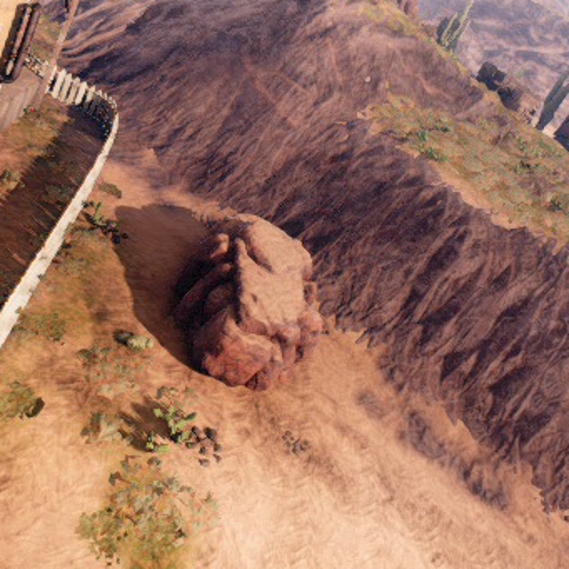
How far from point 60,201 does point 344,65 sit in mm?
11036

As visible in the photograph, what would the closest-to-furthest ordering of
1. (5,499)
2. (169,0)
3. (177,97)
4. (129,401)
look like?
(5,499), (129,401), (177,97), (169,0)

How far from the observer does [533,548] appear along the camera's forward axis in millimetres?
11128

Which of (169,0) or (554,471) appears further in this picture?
(169,0)

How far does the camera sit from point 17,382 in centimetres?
869

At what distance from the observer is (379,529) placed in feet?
31.7

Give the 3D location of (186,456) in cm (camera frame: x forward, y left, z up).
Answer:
(903, 148, -269)

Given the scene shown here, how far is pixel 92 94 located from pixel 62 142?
299 cm

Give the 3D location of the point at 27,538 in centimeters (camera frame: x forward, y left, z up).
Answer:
(708, 296, -297)

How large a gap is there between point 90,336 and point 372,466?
5.94 m

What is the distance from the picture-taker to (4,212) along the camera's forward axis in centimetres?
1204

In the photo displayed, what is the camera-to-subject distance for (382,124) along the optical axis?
18351mm

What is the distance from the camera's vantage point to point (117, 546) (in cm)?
729

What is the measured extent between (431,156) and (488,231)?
12.6 feet

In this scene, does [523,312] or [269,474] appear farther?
[523,312]

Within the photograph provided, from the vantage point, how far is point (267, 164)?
17630 mm

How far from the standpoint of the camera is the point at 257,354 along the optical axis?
1055 cm

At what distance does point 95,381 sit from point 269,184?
9690mm

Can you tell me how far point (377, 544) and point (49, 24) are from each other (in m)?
24.7

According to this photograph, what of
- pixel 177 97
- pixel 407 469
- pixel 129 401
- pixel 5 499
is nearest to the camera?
pixel 5 499

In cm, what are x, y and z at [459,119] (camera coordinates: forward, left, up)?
(2134, -746, 703)

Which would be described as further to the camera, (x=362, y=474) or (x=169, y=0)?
(x=169, y=0)

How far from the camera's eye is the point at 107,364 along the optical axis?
973 cm
